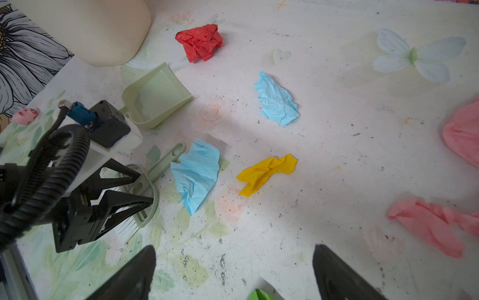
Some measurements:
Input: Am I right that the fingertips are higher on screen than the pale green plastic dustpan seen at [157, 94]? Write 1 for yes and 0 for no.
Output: 0
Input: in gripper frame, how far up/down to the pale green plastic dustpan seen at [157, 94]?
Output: up 4.2 centimetres
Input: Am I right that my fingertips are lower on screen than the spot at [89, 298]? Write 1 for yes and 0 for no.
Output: 0
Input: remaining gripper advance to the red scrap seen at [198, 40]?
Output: approx. 32.0 centimetres
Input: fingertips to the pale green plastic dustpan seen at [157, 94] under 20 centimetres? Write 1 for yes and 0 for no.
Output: 0
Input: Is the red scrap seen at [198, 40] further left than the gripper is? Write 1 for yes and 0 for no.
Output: 1
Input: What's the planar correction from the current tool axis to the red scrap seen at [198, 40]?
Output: left 6.5 centimetres; up 13.3 centimetres
